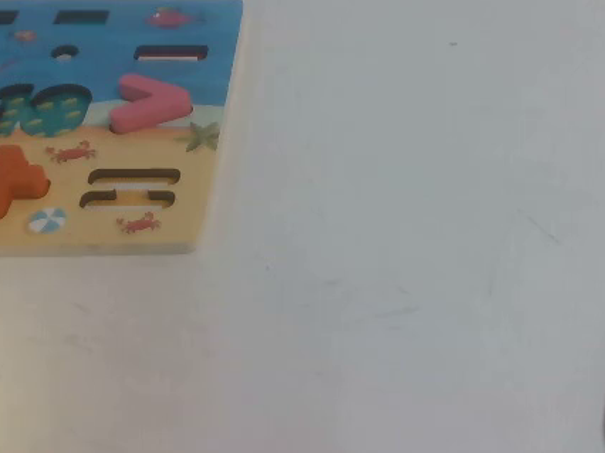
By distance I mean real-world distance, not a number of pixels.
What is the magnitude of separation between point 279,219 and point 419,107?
9.0 cm

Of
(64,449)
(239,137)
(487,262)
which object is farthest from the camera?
(239,137)

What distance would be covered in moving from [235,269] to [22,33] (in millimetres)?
195

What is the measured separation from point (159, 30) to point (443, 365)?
0.764ft

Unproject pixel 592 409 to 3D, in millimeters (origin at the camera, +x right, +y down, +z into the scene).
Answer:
(85, 54, 251)

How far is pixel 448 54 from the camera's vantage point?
39.5 centimetres

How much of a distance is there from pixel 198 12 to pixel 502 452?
0.275 metres

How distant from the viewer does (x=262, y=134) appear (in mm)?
357

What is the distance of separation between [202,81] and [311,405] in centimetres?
17.7

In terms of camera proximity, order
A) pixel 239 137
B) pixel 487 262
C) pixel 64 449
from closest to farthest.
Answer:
pixel 64 449 → pixel 487 262 → pixel 239 137

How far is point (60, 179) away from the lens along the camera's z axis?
33.6 centimetres

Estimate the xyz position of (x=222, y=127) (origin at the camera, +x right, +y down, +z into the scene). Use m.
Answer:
(-0.033, -0.041, 0.357)

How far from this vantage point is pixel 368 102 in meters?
0.370

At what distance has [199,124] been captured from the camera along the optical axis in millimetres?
359

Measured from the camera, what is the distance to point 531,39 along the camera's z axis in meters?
0.401

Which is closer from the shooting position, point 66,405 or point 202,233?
point 66,405

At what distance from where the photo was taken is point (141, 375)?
0.269 meters

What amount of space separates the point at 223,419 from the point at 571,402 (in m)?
0.103

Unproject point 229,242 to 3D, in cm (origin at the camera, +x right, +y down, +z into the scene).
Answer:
(-2.6, 0.6, 31.0)

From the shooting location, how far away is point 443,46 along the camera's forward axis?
40.0 centimetres

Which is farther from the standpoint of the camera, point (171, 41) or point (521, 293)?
point (171, 41)

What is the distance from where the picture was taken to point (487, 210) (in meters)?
0.316

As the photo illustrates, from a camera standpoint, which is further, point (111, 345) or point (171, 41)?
point (171, 41)
